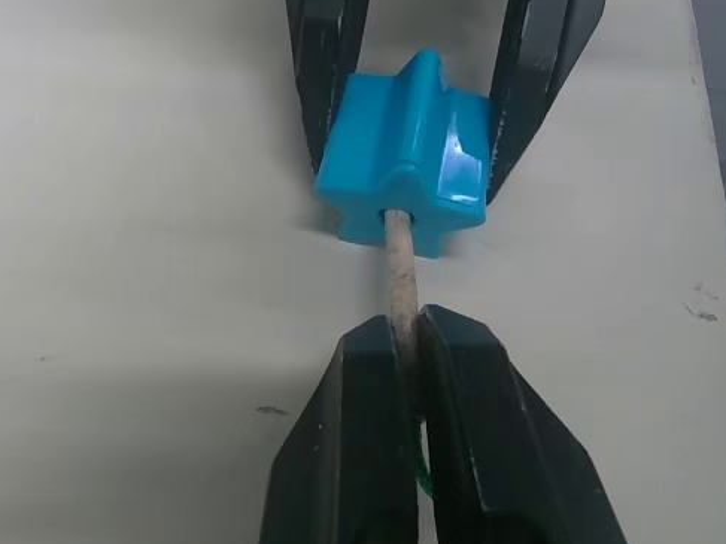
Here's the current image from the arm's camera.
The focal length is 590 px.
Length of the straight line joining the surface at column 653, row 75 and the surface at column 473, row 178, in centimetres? 7.8cm
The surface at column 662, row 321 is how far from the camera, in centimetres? 12.8cm
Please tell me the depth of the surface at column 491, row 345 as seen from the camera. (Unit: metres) 0.077m
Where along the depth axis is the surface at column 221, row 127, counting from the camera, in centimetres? 13.5cm
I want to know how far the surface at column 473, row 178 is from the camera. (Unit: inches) 4.5in
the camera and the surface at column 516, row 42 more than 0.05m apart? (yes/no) yes
